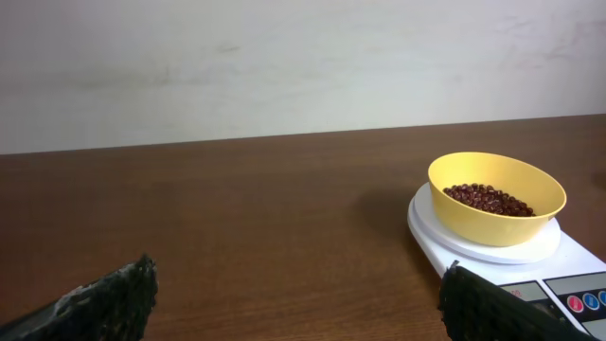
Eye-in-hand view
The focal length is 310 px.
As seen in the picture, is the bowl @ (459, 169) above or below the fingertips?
Above
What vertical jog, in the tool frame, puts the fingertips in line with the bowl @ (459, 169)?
Down 8.3 cm
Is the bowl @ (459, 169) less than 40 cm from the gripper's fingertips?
Yes
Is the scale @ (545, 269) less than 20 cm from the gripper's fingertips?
No
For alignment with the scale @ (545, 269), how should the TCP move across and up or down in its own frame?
Right 22.5 cm / down 13.3 cm
